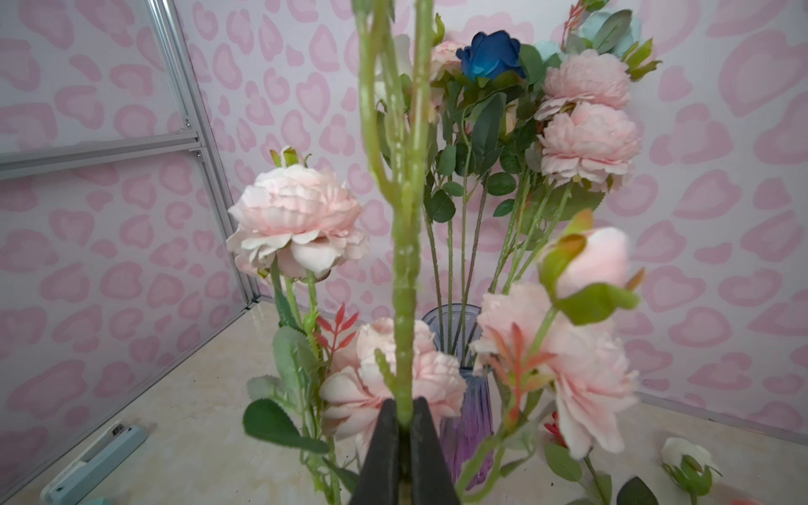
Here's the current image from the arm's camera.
Q: If a detector's box slid from the purple-blue vase onto the pink rose at (296, 213) by mistake, did it slide left or right?
A: Left
Q: In pixel coordinates, is x of the pink rose at (296, 213) minus x of the purple-blue vase positive or negative?
A: Negative
Q: After mirroring the image top-to-bottom, which would appear higher, the pink rose at (296, 213) or the purple-blue vase?
A: The purple-blue vase
Q: Applying a synthetic depth-of-field filter focused right near the lens, which would lose less detail, the pink rose at (296, 213) or the purple-blue vase?
A: The pink rose
Q: Would it be incorrect to say the pink rose at (296, 213) sits farther from the lens than the purple-blue vase?
A: Yes
